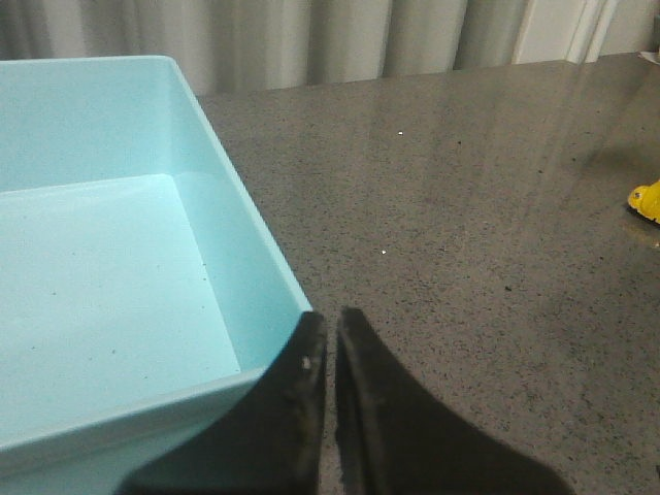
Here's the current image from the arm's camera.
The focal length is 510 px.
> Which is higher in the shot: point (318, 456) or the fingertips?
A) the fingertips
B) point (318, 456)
A) the fingertips
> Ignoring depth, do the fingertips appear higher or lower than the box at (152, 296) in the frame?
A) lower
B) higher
A) lower
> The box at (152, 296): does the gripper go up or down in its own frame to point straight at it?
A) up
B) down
B) down
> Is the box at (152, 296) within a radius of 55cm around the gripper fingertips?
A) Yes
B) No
A) Yes
